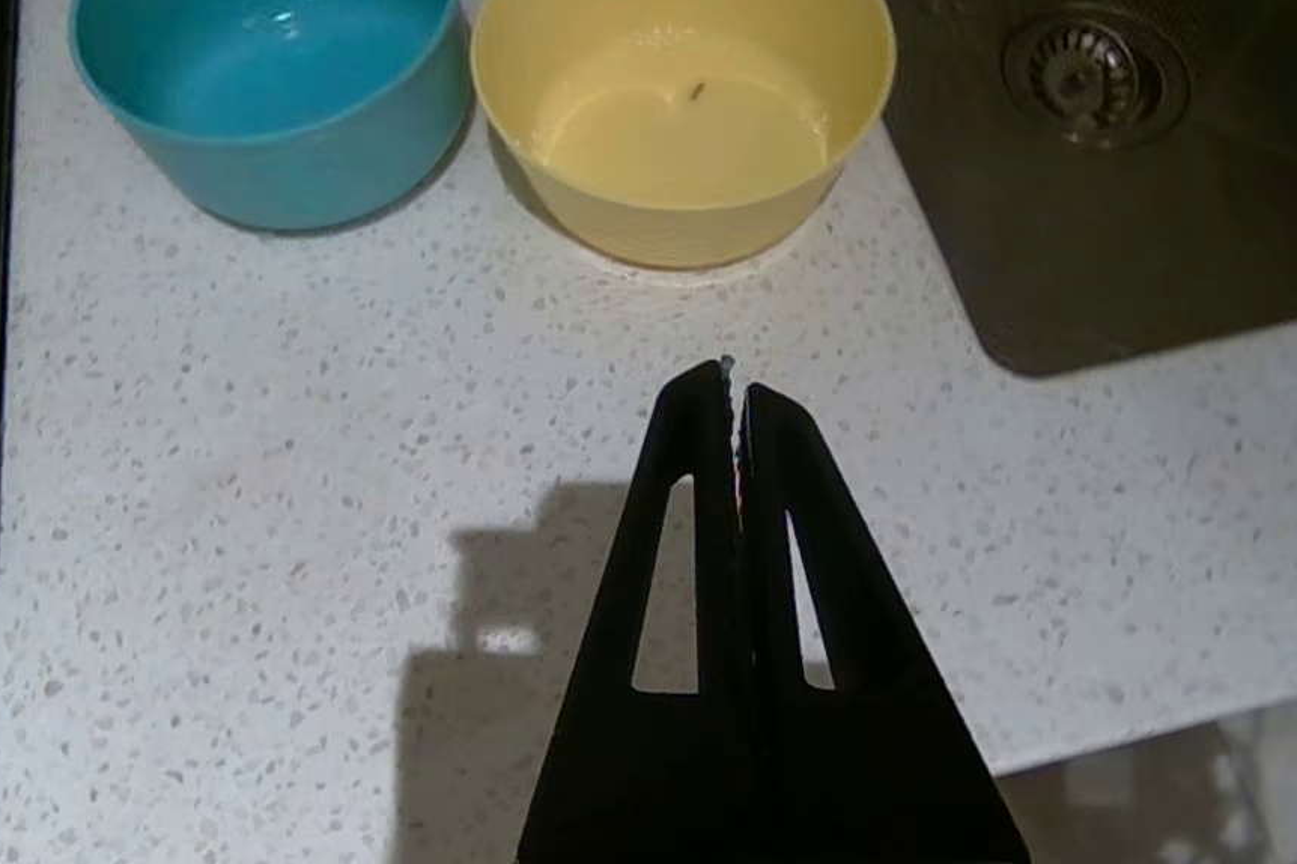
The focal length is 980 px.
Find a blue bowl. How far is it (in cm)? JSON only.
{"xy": [270, 44], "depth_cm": 32.9}
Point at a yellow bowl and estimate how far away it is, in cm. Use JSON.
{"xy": [683, 33], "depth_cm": 32.6}
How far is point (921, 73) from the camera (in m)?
0.330
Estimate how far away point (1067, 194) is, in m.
0.309
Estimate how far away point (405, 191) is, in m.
0.304
